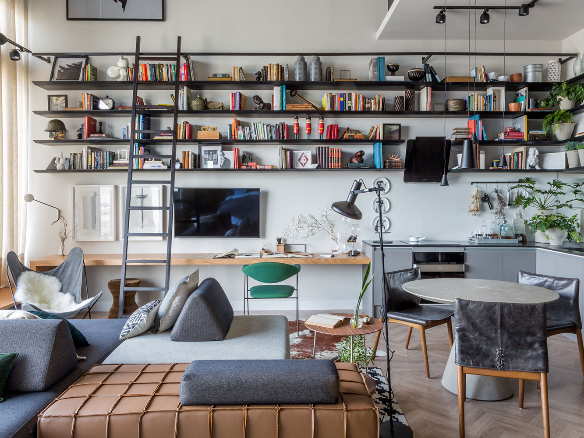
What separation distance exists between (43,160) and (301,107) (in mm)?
3285

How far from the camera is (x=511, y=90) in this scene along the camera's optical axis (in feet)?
16.2

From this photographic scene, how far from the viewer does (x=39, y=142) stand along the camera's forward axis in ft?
15.6

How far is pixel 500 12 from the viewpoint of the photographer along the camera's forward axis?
14.1 ft

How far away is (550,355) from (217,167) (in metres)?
3.93

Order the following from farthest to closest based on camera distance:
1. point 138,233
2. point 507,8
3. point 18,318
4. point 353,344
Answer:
point 138,233 > point 507,8 > point 353,344 > point 18,318

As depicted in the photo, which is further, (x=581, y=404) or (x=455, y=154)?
(x=455, y=154)

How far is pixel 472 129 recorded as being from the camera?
4.79 meters

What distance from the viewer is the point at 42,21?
4.98 m

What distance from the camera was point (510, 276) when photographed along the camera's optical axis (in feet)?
14.6

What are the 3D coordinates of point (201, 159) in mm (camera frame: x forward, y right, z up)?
(4875, -1104, 733)

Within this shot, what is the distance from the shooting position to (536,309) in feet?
7.22

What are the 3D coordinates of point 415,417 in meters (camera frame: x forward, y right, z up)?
(2.46, 0.77, -1.24)

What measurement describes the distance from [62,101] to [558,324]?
5.63 m

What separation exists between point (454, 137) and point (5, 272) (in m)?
5.49

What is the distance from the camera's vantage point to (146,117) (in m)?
4.84

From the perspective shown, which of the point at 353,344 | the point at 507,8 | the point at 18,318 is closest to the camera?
the point at 18,318

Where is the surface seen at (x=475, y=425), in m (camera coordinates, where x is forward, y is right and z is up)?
(2.38, 1.10, -1.25)

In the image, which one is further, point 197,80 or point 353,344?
point 197,80

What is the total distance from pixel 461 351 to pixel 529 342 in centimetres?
36

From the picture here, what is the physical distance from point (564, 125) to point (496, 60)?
1163 millimetres

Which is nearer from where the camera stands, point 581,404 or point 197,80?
point 581,404

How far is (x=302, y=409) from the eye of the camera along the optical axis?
1.55 m
